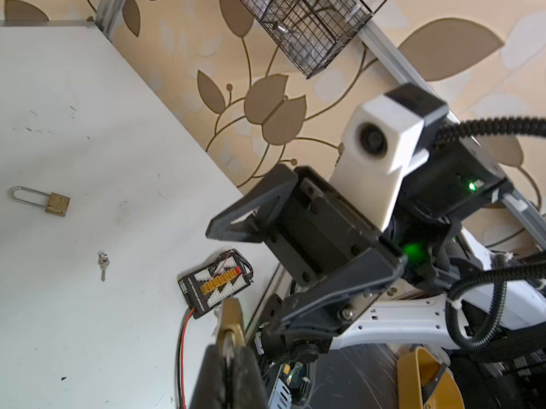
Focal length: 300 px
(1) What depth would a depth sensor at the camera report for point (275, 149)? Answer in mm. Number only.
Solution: 742
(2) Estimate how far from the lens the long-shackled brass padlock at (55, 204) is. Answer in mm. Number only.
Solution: 398
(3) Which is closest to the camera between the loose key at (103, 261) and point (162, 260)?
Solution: loose key at (103, 261)
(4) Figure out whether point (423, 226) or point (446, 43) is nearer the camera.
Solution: point (423, 226)
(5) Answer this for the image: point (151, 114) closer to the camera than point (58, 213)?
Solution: No
